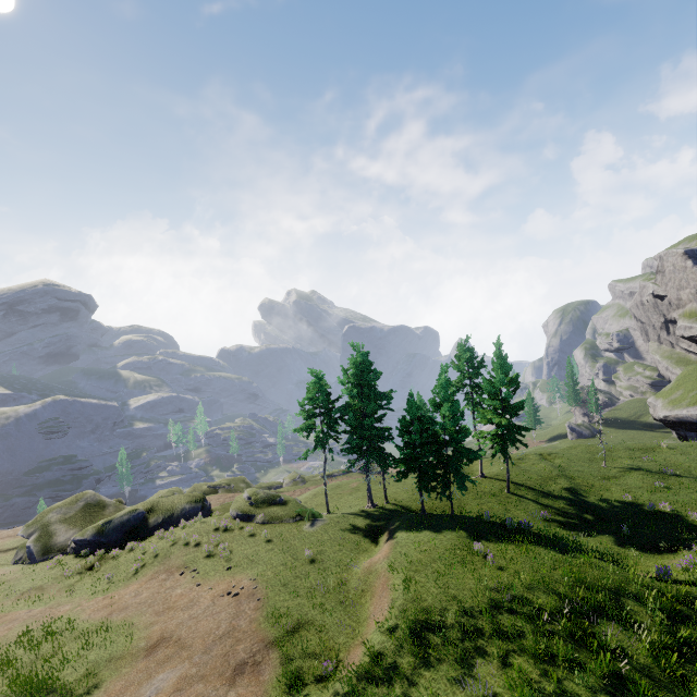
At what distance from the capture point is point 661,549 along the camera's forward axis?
69.9 feet

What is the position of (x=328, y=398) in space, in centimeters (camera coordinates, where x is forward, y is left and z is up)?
(3030, 175, -431)

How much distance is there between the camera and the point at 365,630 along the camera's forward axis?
634 inches

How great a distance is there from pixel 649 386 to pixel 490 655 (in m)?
89.1

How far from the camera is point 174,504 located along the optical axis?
32.5m

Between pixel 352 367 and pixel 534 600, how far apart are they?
18.3 meters

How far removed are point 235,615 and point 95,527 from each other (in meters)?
21.9

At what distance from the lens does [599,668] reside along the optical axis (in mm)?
11672

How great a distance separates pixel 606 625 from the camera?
13.4 meters

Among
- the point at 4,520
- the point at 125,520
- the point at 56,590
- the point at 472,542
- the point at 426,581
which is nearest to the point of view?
the point at 426,581

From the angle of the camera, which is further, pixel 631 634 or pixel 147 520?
pixel 147 520

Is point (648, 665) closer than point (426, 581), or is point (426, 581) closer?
point (648, 665)

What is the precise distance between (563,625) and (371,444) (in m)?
15.9

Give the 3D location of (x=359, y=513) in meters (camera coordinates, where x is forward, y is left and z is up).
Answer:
(27.77, -0.91, -13.15)

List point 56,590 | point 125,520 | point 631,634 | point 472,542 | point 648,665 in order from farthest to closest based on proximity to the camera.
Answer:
point 125,520
point 56,590
point 472,542
point 631,634
point 648,665

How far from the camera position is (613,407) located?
7631 centimetres

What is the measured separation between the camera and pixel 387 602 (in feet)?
51.3

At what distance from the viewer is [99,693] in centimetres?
1480

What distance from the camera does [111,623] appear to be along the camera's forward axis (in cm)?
1977

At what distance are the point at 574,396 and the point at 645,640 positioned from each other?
74.2 meters

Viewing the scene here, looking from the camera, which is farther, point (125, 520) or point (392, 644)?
point (125, 520)

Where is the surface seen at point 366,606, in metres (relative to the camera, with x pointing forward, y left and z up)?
(17.75, -0.92, -13.12)

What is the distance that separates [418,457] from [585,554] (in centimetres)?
1034
